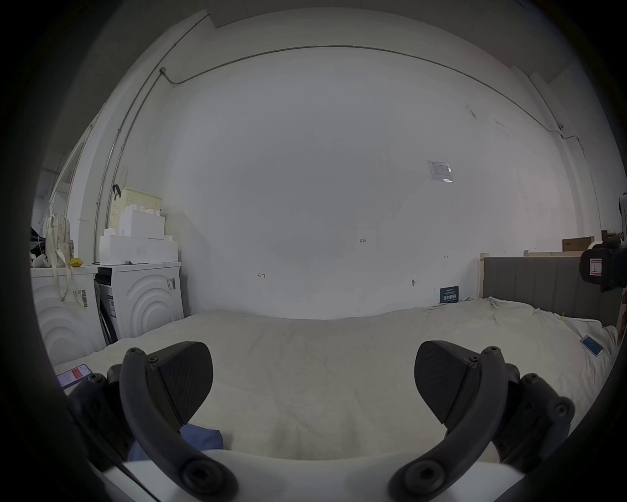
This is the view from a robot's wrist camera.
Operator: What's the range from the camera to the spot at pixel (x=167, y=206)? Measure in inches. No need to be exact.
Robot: 48 in
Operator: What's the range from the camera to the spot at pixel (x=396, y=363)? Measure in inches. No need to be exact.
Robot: 20 in
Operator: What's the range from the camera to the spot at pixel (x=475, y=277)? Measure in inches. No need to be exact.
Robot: 41 in
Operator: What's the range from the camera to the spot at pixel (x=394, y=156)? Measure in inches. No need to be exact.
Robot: 44 in
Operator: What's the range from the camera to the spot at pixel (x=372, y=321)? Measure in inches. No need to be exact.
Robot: 37 in
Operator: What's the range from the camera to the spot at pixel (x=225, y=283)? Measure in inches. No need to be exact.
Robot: 46 in
